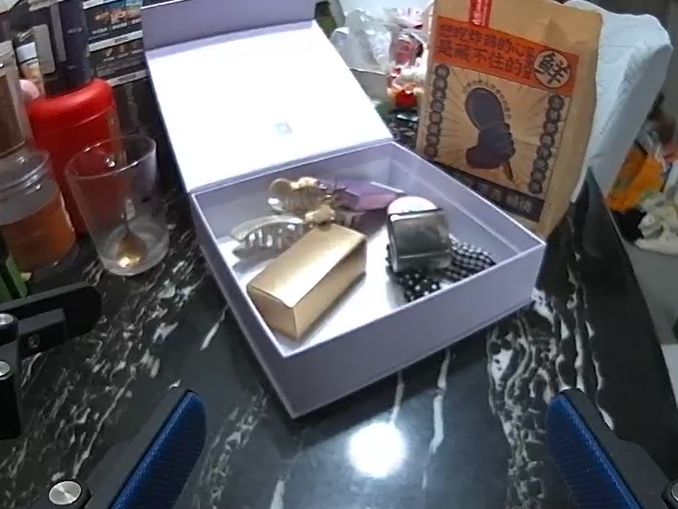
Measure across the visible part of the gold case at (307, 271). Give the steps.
Physical size ≈ 5.6 cm
Opposite edges: (286, 250), (337, 302)
Size in pixels = √((337 − 286)² + (302 − 250)²) = 73 px
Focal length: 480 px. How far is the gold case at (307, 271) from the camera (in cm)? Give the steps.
Distance = focal length × physical size ÷ size in pixels = 480 × 5.6 ÷ 73 = 36.8 cm
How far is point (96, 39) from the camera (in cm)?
44.4
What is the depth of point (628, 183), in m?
1.818
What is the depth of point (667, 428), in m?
0.281
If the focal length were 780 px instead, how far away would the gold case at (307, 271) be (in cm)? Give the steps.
Distance = focal length × physical size ÷ size in pixels = 780 × 5.6 ÷ 73 = 59.8 cm
